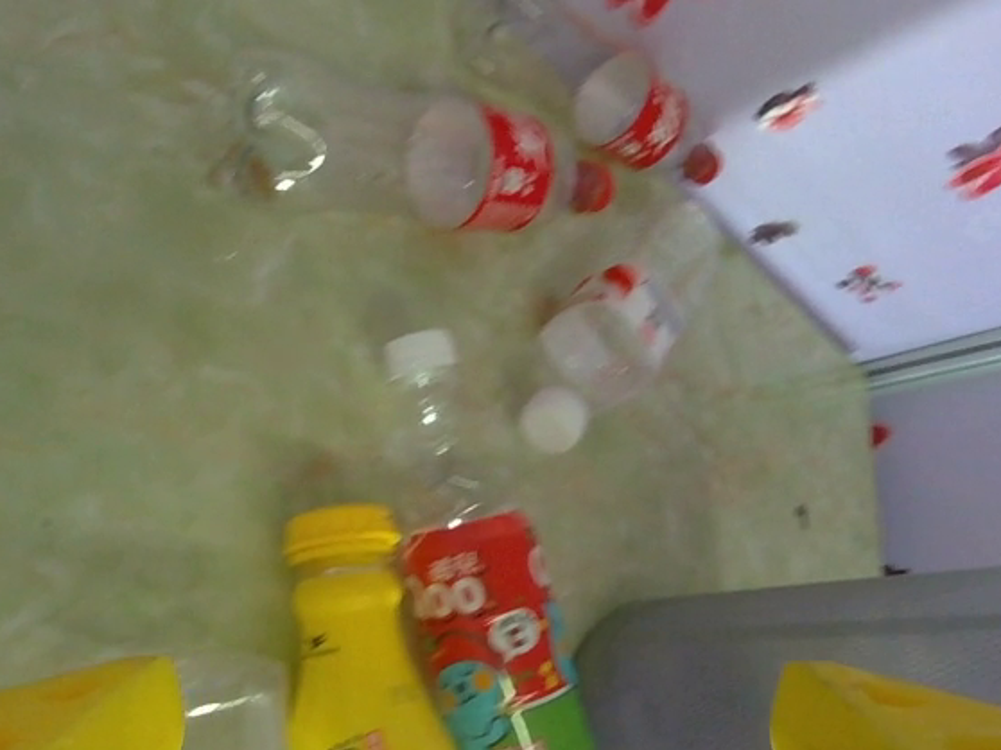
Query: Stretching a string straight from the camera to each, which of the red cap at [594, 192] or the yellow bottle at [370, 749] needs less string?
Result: The yellow bottle.
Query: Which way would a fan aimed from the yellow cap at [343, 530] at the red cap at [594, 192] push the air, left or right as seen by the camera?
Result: Right.
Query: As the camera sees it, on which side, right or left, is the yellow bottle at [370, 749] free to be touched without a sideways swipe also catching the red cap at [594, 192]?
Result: Left.
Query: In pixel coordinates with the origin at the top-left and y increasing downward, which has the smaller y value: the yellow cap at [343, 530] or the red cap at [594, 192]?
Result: The red cap.
